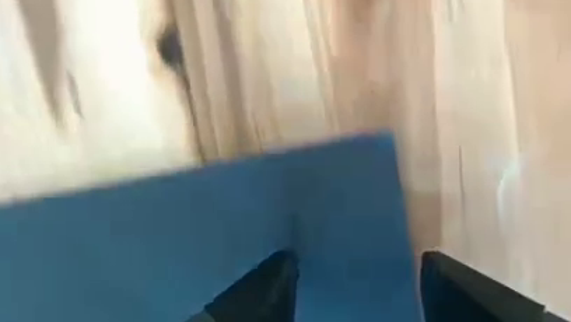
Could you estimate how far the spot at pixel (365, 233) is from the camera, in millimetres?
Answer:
Estimated at 111 millimetres.
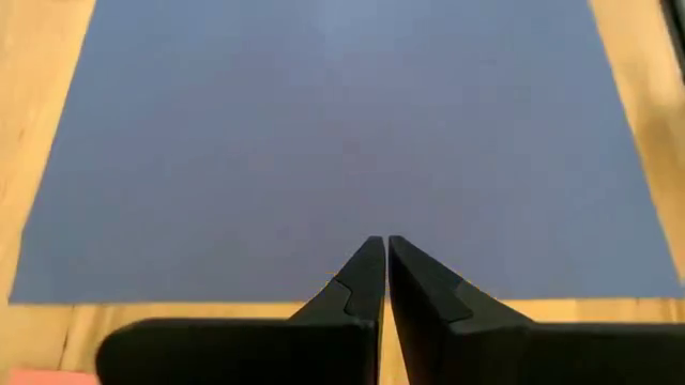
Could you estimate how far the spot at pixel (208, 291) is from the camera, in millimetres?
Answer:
Estimated at 149 millimetres.
